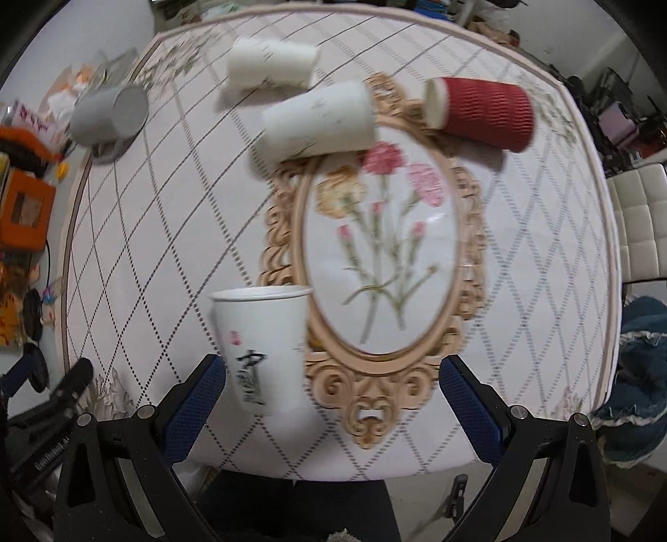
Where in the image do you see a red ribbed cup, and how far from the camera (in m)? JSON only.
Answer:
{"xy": [483, 112], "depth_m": 0.174}

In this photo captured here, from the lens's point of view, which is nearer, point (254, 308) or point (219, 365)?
point (219, 365)

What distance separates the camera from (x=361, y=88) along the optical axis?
158 millimetres

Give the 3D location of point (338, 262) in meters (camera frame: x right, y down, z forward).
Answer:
(0.006, -0.018, 0.221)

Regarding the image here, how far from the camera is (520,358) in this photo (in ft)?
0.720

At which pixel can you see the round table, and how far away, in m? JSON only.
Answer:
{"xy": [542, 259], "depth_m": 0.227}

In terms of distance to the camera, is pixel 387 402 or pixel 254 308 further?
pixel 387 402

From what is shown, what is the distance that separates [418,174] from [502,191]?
107 mm

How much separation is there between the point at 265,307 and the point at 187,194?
16.6cm

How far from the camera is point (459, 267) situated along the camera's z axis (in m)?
0.223

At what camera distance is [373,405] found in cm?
21.4

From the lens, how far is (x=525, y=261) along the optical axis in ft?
0.742

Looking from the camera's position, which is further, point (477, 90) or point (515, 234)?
point (515, 234)

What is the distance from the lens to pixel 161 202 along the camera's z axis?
0.220m

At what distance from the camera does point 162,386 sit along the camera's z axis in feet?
0.685

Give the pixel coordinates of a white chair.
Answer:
(642, 225)

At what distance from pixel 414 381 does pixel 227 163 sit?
278 mm

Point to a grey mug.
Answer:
[111, 114]

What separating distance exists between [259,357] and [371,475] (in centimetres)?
18.2

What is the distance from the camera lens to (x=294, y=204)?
0.223m

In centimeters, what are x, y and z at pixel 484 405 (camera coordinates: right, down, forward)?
(5.3, 4.2, 7.0)
